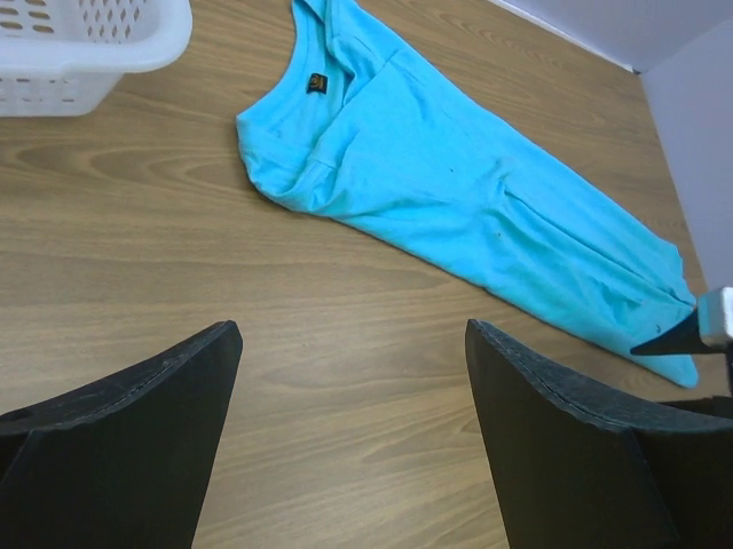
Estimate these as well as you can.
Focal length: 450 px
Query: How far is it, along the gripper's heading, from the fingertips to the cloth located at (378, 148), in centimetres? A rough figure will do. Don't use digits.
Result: Twenty-five centimetres
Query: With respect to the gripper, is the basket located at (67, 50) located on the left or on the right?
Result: Left
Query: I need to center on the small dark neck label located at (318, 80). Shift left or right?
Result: Left
